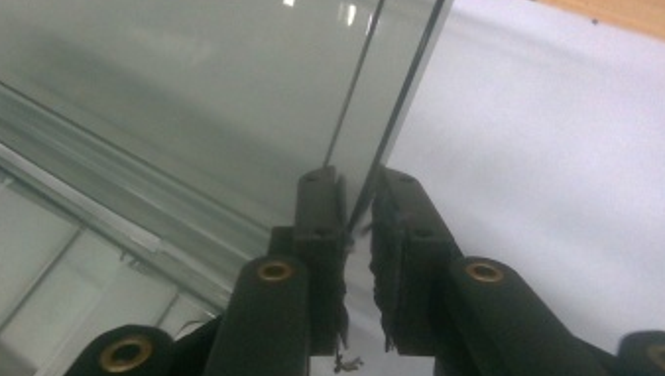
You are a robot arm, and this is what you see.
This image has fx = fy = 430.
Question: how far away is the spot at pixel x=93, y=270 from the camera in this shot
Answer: roughly 152 millimeters

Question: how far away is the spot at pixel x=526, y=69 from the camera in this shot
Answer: roughly 184 millimeters

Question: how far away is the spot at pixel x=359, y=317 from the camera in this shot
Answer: roughly 145 millimeters

